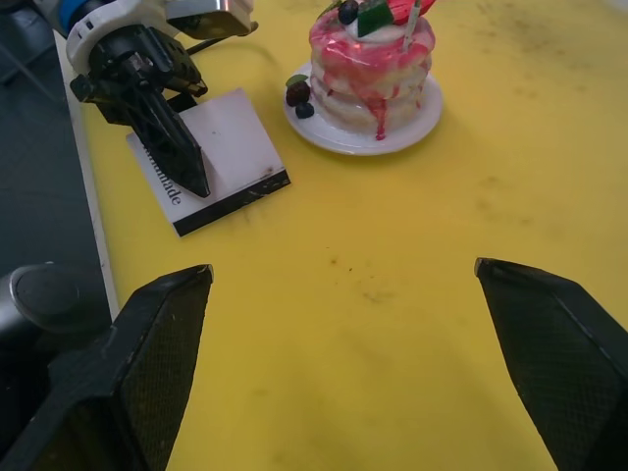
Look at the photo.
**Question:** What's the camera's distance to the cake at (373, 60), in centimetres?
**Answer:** It's about 23.6 cm away.

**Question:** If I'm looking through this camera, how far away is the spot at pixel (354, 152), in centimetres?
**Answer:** Somewhere near 26.9 cm.

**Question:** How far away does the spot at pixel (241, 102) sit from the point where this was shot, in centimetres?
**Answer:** Around 26.2 cm.

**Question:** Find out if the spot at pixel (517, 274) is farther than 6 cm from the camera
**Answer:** yes

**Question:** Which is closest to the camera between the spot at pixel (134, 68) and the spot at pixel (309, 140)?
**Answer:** The spot at pixel (134, 68) is nearer.

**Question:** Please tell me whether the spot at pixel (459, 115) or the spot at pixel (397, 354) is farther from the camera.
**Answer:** It's the spot at pixel (459, 115).

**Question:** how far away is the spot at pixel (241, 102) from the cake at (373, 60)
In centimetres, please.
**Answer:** 9.2 cm or so.

